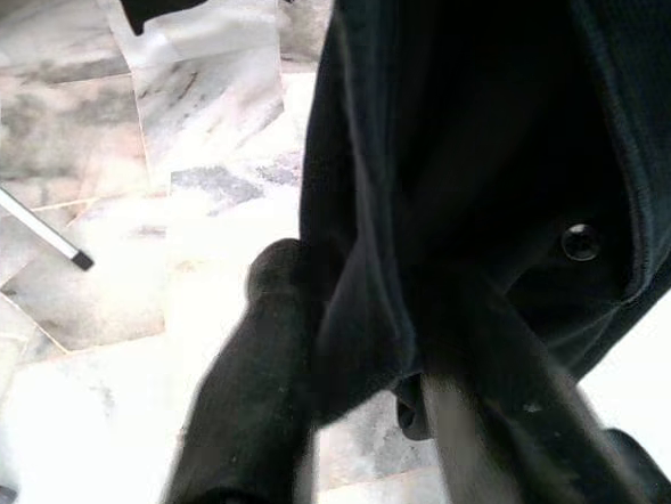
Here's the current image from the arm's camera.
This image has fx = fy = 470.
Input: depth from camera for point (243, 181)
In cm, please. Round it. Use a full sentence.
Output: From the viewpoint of this photo, point (243, 181) is 92 cm away.
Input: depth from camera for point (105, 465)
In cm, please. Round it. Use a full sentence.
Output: From the viewpoint of this photo, point (105, 465) is 72 cm away.
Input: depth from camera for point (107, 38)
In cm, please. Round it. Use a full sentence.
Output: From the viewpoint of this photo, point (107, 38) is 113 cm away.
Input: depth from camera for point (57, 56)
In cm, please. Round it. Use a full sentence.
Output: From the viewpoint of this photo, point (57, 56) is 112 cm away.
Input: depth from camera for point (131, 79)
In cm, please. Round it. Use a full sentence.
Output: From the viewpoint of this photo, point (131, 79) is 106 cm away.
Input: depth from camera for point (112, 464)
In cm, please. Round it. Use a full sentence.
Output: From the viewpoint of this photo, point (112, 464) is 72 cm away.
